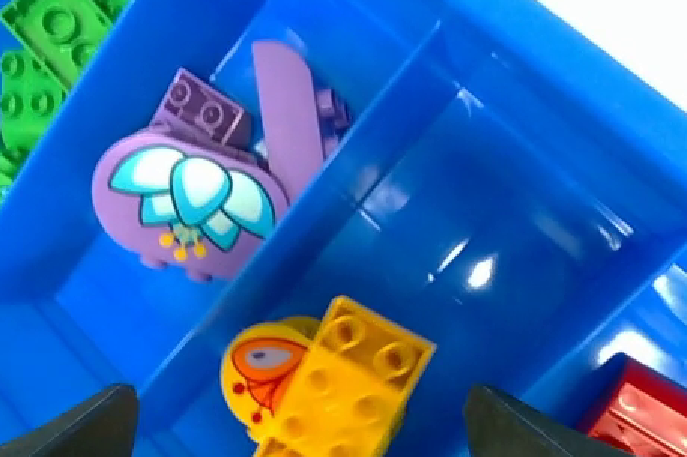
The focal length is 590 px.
Q: How far would the fingers have to move in a straight line to touch the green brick at (x=53, y=18)? [inches]
A: The gap from the gripper tips to the green brick at (x=53, y=18) is around 7.3 in.
